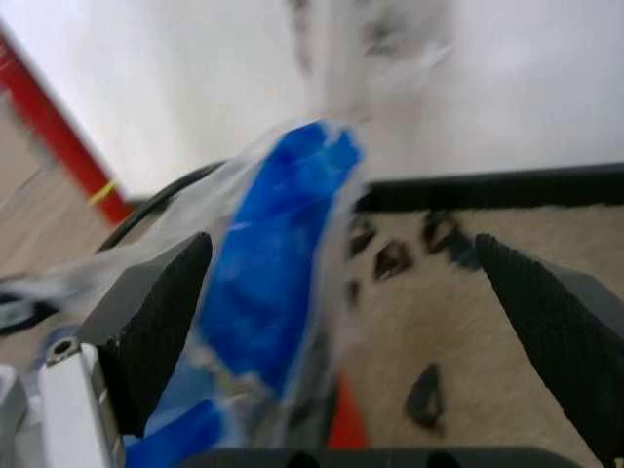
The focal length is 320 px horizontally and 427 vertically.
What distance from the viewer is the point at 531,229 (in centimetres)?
43.0

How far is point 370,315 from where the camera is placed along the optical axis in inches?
18.17

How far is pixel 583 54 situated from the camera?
1.112ft

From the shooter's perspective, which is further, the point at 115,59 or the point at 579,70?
the point at 115,59

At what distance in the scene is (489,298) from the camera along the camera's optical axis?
405mm

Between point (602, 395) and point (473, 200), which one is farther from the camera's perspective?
point (473, 200)

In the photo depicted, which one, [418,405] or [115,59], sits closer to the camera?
[418,405]

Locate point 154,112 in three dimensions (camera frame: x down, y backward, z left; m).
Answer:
(-0.205, -0.697, 0.337)

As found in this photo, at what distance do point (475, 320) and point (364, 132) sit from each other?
0.26 meters

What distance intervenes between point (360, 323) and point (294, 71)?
0.31m

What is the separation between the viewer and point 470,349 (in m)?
0.38

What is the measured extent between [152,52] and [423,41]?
19.26 inches

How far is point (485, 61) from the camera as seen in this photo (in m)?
0.38

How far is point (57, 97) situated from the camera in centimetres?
83.8

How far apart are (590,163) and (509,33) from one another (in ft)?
0.56

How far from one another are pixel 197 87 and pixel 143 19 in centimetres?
12.0

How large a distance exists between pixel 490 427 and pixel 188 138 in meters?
0.67

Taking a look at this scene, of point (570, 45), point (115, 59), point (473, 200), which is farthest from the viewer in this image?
point (115, 59)

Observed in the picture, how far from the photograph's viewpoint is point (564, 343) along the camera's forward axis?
0.266 ft

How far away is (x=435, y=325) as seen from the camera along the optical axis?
1.365 ft

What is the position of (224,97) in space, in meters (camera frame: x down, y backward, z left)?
(-0.194, -0.586, 0.153)

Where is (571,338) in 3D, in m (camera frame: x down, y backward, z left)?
(0.019, -0.079, -0.067)

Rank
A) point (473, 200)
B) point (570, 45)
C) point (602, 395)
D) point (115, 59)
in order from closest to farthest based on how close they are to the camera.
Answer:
point (602, 395) < point (570, 45) < point (473, 200) < point (115, 59)
